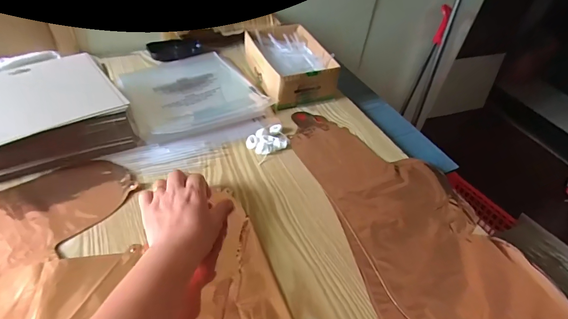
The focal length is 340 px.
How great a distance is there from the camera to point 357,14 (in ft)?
3.412

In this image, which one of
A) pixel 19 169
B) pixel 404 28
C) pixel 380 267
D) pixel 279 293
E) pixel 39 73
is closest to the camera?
pixel 279 293

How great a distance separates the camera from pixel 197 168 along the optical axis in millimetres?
508

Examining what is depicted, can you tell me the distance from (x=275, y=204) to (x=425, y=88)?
3.259 feet

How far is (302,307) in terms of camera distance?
370 mm

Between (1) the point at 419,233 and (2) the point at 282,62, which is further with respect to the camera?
(2) the point at 282,62

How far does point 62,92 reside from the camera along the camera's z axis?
0.556m

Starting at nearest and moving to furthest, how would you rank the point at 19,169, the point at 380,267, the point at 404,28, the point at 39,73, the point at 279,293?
the point at 279,293 → the point at 380,267 → the point at 19,169 → the point at 39,73 → the point at 404,28

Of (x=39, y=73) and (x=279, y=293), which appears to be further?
(x=39, y=73)

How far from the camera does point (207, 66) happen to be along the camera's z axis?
2.323 ft

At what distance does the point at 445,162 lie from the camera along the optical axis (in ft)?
1.903

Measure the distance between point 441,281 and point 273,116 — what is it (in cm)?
37.0

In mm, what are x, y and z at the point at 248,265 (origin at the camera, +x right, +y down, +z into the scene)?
(-42, 125, 398)

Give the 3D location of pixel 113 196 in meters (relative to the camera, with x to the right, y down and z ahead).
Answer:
(-0.230, 0.050, 0.456)

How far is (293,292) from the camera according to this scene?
1.249 feet

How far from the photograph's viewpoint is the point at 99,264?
38.3 centimetres

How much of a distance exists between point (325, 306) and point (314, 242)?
0.080 m

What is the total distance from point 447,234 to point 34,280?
0.481 metres

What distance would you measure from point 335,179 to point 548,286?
0.988ft

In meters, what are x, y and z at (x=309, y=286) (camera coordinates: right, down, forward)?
(0.029, 0.145, 0.387)

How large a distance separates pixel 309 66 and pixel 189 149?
282 millimetres

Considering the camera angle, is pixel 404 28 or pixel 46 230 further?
pixel 404 28

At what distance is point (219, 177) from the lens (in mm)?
499
